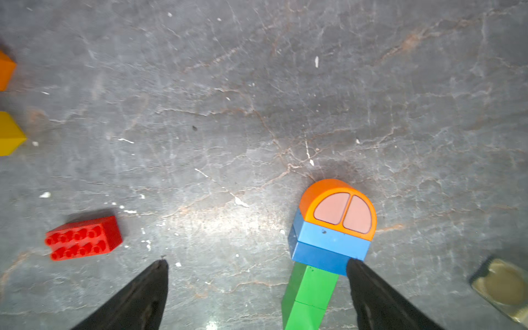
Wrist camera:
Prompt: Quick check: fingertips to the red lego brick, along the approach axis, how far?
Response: Approximately 74 mm

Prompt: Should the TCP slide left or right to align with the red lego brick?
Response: Left

